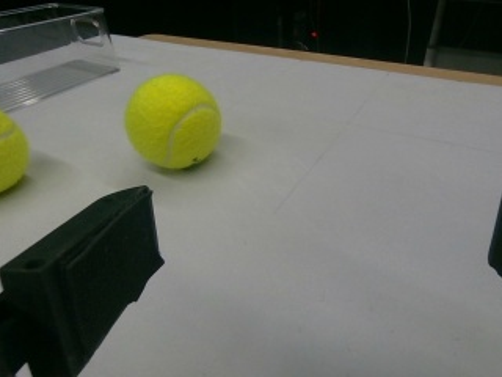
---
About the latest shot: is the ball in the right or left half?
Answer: left
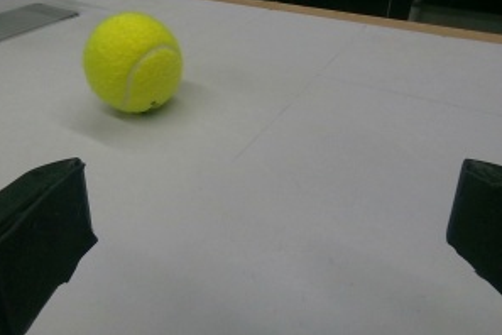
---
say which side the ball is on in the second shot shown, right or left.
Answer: left
